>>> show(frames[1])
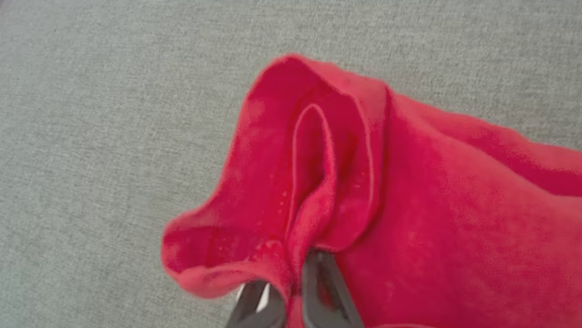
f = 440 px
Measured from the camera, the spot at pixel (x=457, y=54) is 6.6 inches away.
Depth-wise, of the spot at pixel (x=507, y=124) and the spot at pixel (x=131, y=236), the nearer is the spot at pixel (x=507, y=124).
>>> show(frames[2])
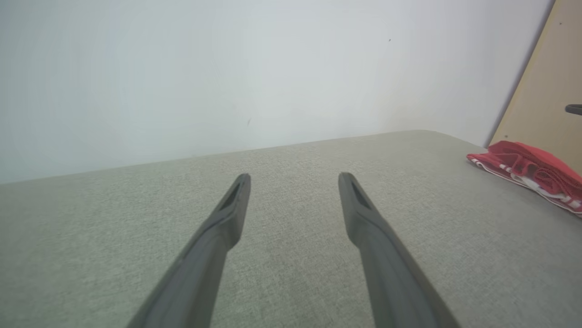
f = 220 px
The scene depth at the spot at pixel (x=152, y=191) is 8.7 inches.
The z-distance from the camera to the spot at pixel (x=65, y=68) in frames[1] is 11.2 inches.
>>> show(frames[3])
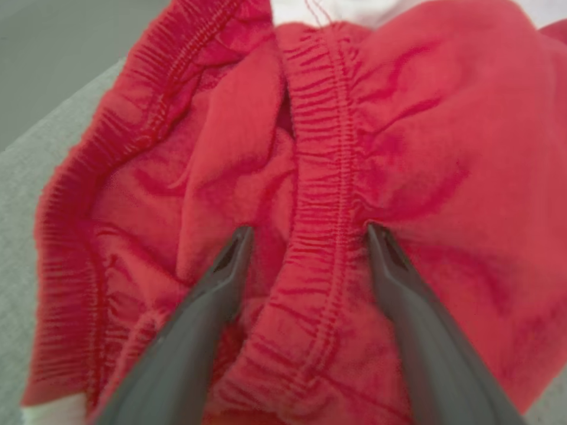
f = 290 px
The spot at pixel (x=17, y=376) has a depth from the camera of 3.6 inches.
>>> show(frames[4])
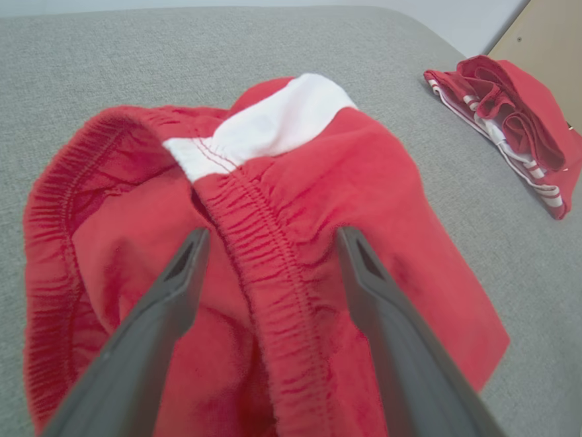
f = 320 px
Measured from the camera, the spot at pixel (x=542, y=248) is 10.7 inches away.
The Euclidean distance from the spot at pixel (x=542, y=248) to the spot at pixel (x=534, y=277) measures 1.6 inches.
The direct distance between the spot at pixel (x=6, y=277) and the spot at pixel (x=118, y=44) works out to 7.5 inches.
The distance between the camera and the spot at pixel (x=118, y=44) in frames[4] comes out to 9.1 inches.
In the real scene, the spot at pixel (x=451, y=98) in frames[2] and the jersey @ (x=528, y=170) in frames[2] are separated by 24.4 inches, point to point.
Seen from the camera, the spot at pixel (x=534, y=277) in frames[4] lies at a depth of 9.8 inches.
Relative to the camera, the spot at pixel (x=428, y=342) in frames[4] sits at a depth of 2.7 inches.
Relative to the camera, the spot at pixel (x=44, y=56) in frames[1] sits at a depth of 11.9 inches.
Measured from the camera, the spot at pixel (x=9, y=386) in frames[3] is 3.5 inches away.
